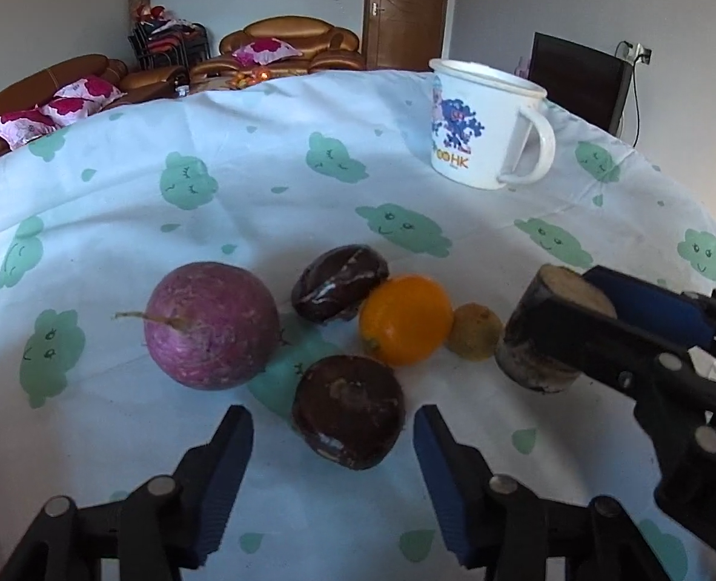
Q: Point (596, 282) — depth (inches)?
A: Approx. 4.8 inches
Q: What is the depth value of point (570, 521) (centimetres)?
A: Approx. 6.1 centimetres
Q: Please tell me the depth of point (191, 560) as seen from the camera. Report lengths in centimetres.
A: Approx. 5.3 centimetres
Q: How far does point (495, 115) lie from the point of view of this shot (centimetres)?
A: Approx. 24.3 centimetres
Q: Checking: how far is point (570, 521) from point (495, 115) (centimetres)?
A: Approx. 26.4 centimetres
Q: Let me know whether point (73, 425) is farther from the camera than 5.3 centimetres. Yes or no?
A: Yes
